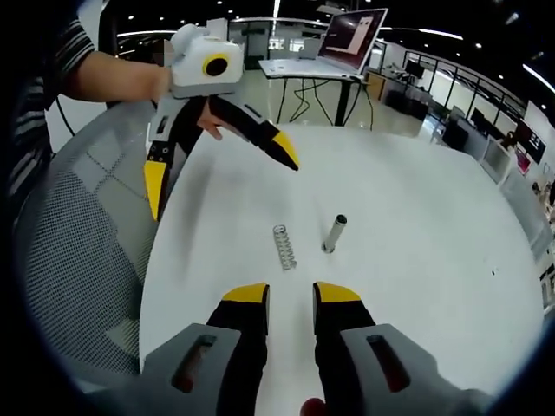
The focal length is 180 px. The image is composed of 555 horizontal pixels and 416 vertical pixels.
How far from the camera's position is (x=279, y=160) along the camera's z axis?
210 millimetres

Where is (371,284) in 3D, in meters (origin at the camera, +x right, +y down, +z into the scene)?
(0.099, 0.090, 0.179)

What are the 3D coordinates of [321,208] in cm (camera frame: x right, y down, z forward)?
(5.2, 0.4, 25.3)

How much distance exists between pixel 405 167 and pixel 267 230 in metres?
0.35

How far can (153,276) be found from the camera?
0.17 meters

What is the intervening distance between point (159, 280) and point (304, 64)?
629 mm

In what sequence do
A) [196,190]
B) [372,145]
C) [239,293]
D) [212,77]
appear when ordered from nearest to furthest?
[239,293] → [212,77] → [196,190] → [372,145]

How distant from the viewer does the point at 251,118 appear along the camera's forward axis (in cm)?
19.1

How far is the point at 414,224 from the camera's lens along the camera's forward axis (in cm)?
24.1

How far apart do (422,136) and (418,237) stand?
12.894ft

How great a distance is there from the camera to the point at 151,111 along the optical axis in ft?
0.80

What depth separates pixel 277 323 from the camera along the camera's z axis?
150mm

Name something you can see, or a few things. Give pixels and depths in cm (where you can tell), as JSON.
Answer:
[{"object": "spring", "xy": [284, 247], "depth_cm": 20.7}, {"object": "grey mesh chair", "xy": [77, 261]}]

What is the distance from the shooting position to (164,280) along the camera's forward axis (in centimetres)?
16.5

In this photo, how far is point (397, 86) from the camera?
3258mm

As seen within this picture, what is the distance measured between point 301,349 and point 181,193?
0.875 ft

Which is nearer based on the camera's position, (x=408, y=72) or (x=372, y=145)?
(x=372, y=145)

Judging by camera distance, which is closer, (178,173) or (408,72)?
(178,173)
